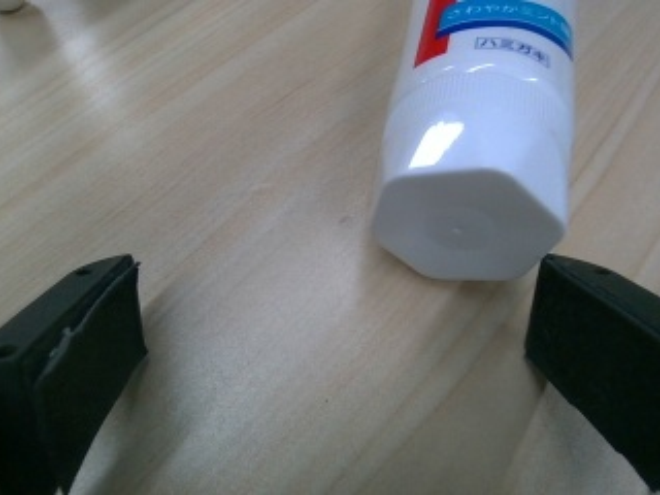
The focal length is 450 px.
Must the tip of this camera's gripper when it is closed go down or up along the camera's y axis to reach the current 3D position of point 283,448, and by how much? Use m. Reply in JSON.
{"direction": "down", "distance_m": 0.034}

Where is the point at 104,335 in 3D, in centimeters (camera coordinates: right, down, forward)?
(-3.7, 1.4, 7.0)

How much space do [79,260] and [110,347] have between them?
0.148ft

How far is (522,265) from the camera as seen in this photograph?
8.9 centimetres

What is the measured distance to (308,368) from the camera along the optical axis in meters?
0.100

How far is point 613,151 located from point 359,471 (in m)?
0.114

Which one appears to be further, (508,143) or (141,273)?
(141,273)

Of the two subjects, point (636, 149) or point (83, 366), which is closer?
point (83, 366)

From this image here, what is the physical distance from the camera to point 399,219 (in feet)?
0.303

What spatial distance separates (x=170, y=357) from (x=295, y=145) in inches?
2.66

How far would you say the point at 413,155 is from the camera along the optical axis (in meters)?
0.084

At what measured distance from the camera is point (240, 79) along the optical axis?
13.9cm

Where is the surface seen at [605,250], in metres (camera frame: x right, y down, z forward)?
(0.069, 0.001, 0.119)

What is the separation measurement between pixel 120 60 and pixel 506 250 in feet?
0.419

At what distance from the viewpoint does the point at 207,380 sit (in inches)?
3.81

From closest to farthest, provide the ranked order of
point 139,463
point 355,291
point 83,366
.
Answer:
1. point 83,366
2. point 139,463
3. point 355,291

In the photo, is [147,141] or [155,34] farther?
[155,34]

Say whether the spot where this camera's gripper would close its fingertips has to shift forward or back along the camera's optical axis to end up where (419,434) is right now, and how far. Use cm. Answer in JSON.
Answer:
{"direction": "back", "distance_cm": 1.8}

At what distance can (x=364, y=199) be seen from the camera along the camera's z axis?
0.122 meters

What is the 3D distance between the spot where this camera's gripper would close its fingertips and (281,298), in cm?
1.4

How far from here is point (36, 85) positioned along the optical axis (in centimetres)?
13.1

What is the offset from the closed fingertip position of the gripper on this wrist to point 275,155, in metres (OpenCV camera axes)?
(-0.015, -0.034, 0.012)

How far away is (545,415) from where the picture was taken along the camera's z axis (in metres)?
0.100

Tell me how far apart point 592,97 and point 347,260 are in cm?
9.7

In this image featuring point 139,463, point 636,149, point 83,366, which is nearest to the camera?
point 83,366

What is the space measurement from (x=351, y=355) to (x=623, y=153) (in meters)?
0.100

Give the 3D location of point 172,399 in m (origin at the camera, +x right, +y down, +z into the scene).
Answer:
(-0.034, 0.033, 0.094)
